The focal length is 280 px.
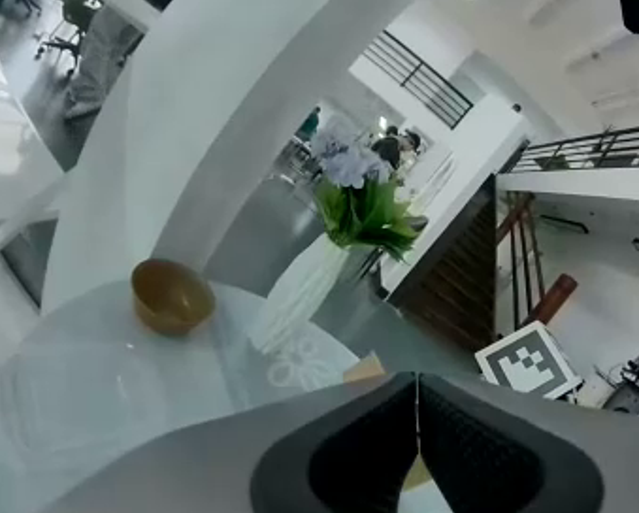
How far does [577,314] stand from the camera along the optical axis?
261.3 cm

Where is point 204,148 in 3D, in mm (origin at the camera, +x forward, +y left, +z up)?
(379, 159, 140)

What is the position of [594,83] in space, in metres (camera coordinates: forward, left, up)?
(3.223, -5.065, 3.445)

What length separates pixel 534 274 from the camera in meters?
2.80

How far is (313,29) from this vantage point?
332 millimetres

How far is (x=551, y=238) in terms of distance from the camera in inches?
145.55

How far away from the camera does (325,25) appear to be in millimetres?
341

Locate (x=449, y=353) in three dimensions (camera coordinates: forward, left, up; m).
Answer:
(2.369, -1.138, -0.923)

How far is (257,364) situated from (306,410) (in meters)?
0.39

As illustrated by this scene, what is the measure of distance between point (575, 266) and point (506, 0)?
5.29 meters

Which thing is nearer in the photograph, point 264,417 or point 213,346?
point 264,417

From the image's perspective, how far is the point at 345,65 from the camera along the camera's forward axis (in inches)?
19.62

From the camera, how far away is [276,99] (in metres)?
0.41

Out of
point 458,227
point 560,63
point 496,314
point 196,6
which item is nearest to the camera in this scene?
point 196,6

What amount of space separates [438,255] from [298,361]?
6.730 feet

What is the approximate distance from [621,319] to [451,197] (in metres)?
2.53

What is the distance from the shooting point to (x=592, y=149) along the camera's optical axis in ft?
8.82

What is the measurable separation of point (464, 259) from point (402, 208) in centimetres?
336.4

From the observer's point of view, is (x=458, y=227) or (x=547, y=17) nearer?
(x=458, y=227)

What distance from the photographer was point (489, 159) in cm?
200.8

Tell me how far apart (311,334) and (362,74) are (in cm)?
580.8

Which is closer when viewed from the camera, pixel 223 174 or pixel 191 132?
pixel 191 132

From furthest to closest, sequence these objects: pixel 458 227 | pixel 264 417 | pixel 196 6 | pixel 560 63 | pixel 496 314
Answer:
pixel 560 63 > pixel 496 314 > pixel 458 227 > pixel 196 6 > pixel 264 417
